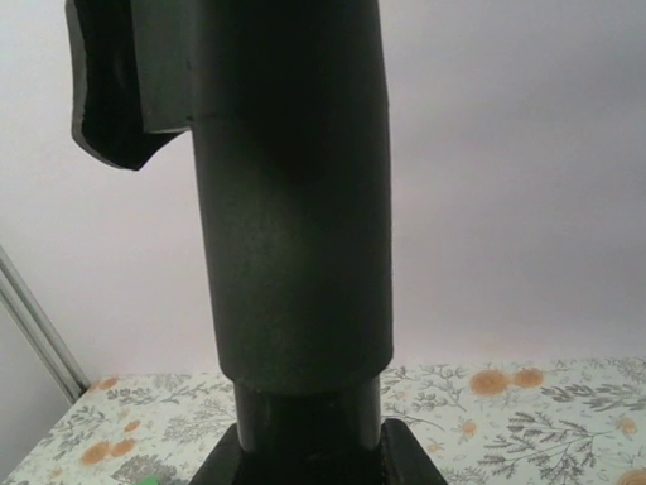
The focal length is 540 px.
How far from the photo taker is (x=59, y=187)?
673 mm

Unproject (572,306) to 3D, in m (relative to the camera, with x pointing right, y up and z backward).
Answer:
(0.248, -0.064, -0.541)

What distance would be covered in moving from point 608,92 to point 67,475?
71.6cm

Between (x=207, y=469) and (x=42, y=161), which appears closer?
(x=207, y=469)

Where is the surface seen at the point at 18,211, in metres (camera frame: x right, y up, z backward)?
(-0.409, 0.041, -0.717)

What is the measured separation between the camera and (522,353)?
1.925 ft

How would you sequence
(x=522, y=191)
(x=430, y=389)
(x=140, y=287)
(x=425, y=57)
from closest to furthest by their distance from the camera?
(x=425, y=57)
(x=522, y=191)
(x=430, y=389)
(x=140, y=287)

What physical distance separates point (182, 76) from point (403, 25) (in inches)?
16.81

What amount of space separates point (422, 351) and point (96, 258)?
0.44 m

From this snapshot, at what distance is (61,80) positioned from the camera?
23.30 inches

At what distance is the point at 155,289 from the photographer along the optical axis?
714mm

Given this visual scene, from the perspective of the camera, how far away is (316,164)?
64mm

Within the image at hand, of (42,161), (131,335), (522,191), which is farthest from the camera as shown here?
(131,335)

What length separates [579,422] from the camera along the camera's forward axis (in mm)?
495

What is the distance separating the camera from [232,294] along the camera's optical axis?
0.228 feet

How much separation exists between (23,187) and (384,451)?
2.409 ft

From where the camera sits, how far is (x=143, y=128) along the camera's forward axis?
0.08 m

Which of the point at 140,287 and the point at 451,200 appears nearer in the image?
the point at 451,200

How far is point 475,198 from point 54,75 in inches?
18.31

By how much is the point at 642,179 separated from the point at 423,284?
0.23 metres

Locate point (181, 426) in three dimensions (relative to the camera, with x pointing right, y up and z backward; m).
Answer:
(-0.181, -0.233, -0.673)

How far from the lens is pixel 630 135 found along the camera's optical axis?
0.45 metres

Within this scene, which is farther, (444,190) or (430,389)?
(430,389)
